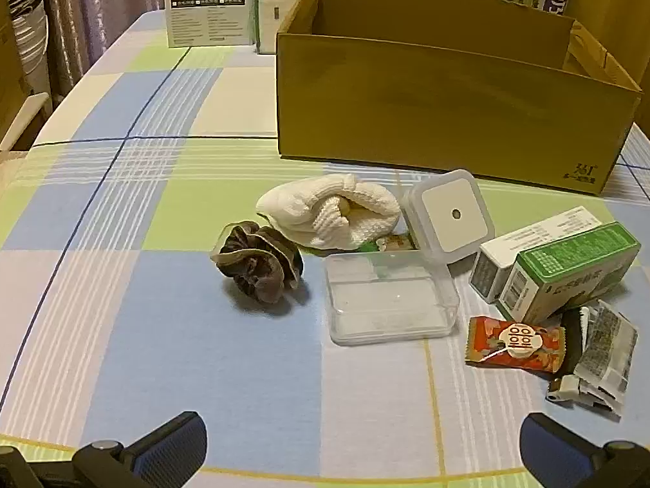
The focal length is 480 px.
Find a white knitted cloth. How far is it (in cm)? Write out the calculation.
Location: (332, 209)
Opposite edges: (328, 174), (328, 248)
Size in the image = 248 - 174 = 74 px
Real size ~ 5.5 cm
Depth = focal length * real size / size in the image = 480 * 5.5 / 74 = 35.7 cm
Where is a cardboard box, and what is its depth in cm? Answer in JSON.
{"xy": [432, 78], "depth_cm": 36.9}
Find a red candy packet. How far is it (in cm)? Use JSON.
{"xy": [500, 342], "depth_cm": 31.2}
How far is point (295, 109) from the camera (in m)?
0.399
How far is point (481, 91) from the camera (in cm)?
37.5
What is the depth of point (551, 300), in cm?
31.9
